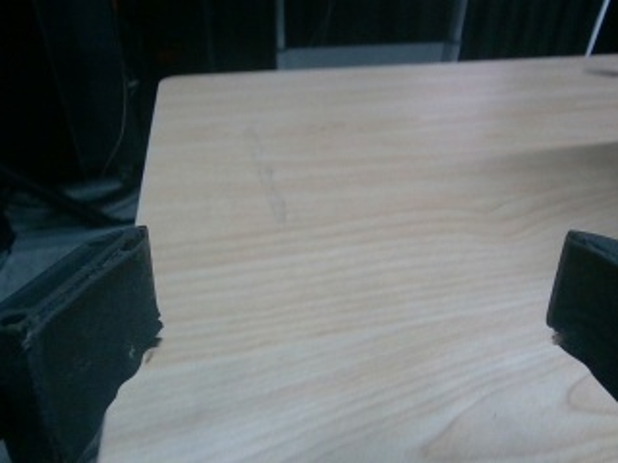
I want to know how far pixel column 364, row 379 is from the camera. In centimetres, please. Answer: 15.2 cm
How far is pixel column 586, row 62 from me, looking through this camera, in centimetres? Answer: 59.6 cm
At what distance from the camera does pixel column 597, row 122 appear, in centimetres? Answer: 38.0 cm
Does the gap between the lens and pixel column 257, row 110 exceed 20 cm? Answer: Yes
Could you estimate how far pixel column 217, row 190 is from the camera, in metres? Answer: 0.270 m
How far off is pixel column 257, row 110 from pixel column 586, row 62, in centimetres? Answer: 50.9 cm
